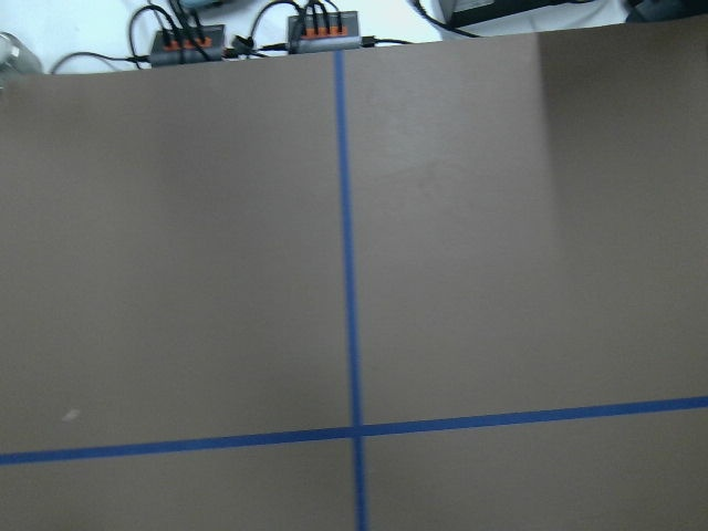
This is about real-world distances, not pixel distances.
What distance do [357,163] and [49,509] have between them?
0.45 meters

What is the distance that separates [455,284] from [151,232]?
0.31m

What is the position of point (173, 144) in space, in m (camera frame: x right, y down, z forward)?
(-0.193, -0.127, 0.542)

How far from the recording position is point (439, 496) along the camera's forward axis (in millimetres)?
472

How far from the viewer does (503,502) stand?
469 millimetres

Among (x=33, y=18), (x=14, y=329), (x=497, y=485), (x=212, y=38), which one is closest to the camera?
(x=497, y=485)

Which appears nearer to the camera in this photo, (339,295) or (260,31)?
(339,295)

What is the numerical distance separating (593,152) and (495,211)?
0.397 feet

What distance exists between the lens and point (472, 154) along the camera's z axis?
53.0cm

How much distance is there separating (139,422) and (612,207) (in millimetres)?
511

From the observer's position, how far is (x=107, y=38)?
0.68m

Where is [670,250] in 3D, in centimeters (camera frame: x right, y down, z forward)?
(31.2, -1.3, 50.5)

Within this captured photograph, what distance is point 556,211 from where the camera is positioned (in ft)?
1.69

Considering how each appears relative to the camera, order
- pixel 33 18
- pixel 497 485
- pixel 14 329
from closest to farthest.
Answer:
pixel 497 485
pixel 14 329
pixel 33 18

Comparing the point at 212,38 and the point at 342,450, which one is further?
the point at 212,38

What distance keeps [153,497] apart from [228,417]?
99mm

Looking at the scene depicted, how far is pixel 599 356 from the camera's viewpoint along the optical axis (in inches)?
19.26

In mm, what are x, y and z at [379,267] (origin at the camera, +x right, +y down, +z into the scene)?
(25, 3, 512)

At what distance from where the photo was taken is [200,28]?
638 millimetres

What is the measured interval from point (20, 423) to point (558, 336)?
0.53 m

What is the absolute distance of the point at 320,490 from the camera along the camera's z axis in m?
0.47

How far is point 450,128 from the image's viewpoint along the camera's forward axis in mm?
535

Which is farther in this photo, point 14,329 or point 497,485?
point 14,329
